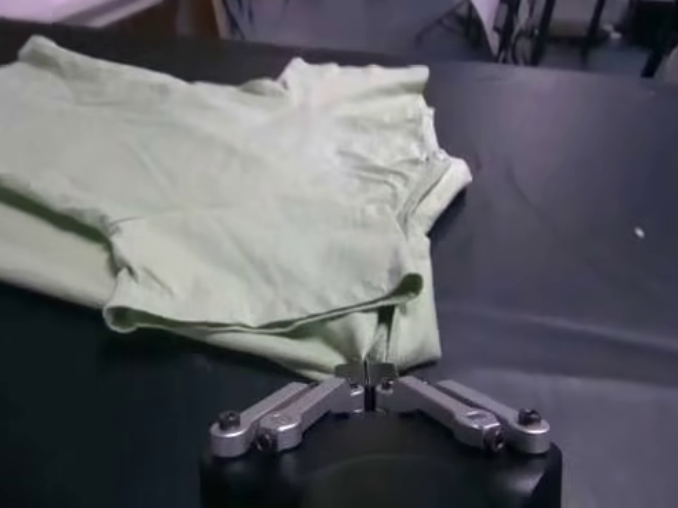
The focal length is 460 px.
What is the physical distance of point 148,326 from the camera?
256mm

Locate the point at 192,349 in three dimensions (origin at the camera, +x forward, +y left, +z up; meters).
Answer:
(0.253, 0.081, -0.053)

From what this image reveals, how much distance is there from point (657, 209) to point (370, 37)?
3.181m

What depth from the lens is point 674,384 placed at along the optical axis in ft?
0.757

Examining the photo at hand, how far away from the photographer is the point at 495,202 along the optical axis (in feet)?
1.151

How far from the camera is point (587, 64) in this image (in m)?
2.728

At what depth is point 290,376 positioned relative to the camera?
25.4 cm

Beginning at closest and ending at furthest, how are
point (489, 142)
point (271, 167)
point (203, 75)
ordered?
1. point (271, 167)
2. point (489, 142)
3. point (203, 75)

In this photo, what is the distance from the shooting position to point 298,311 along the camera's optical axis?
255 mm

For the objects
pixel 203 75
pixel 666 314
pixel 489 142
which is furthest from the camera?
pixel 203 75

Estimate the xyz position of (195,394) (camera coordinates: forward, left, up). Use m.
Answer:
(0.232, 0.074, -0.072)

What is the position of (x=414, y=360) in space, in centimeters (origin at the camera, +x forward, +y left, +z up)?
(25.2, -4.2, -5.9)

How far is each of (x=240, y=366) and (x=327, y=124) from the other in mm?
255

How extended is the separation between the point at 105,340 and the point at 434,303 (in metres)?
0.193

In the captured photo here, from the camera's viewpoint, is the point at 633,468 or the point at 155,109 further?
the point at 155,109

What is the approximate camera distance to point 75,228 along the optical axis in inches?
12.60

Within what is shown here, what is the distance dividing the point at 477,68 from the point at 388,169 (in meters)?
0.279

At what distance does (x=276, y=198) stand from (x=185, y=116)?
15.9cm

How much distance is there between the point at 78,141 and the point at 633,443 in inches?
18.02

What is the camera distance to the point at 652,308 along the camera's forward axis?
0.882 ft

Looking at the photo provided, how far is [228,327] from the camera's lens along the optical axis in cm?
24.8

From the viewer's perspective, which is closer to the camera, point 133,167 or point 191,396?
point 191,396
